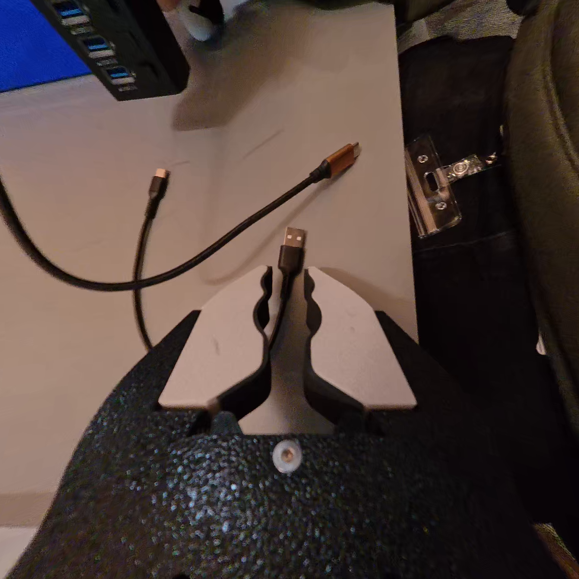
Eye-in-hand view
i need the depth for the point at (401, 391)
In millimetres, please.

65

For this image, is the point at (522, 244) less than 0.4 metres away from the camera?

Yes

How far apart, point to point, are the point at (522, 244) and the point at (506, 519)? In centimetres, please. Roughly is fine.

16

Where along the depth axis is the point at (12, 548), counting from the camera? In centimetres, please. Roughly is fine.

17

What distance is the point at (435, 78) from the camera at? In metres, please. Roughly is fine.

0.19

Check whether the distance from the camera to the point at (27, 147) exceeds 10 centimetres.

Yes

